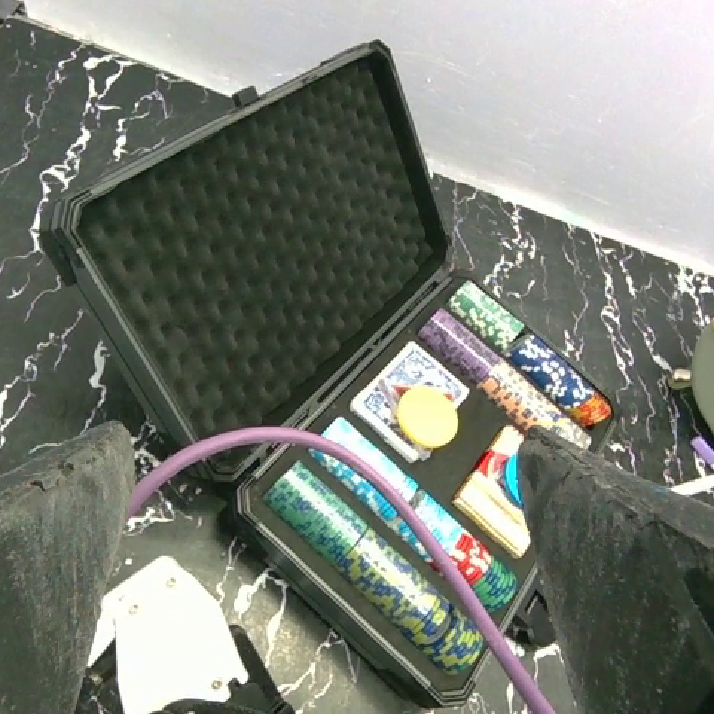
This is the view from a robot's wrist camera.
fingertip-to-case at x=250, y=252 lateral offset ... Left: 5.9 cm
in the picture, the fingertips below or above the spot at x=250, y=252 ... Below
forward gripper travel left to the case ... 28.3 cm
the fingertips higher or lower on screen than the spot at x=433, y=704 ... Higher
